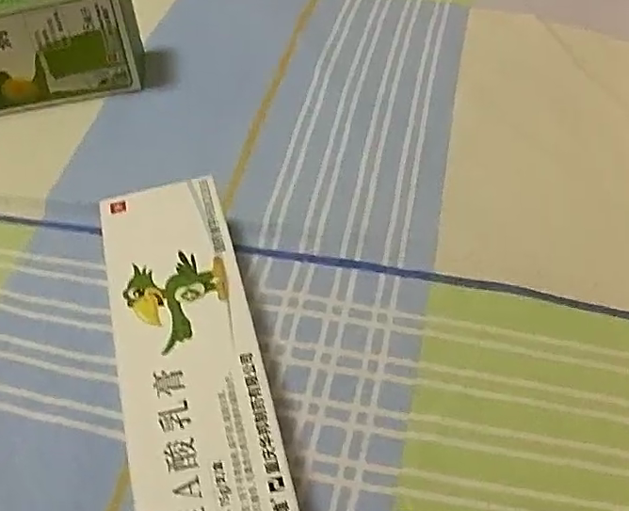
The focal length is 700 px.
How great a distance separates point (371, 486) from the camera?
18.8cm

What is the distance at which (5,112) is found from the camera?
0.29 meters

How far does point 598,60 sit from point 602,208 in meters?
0.10

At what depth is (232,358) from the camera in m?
0.18

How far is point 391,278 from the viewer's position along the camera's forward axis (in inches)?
9.17

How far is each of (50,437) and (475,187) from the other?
0.17m

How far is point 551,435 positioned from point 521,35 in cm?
20.5

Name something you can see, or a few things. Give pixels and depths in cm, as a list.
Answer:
- white ointment box (202, 385): 17.9 cm

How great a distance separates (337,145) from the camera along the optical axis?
27.3 centimetres

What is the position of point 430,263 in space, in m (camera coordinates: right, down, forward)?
(0.039, 0.002, 0.237)

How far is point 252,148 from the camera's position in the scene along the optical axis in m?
0.27

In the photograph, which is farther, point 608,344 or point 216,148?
point 216,148

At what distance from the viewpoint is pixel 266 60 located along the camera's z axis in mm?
309

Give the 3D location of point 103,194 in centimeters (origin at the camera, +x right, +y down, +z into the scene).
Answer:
(-7.9, -2.4, 25.9)

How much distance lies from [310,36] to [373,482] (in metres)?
0.21

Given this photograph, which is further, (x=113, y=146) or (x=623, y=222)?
(x=113, y=146)

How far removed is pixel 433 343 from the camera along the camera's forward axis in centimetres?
21.8

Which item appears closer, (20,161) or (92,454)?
(92,454)
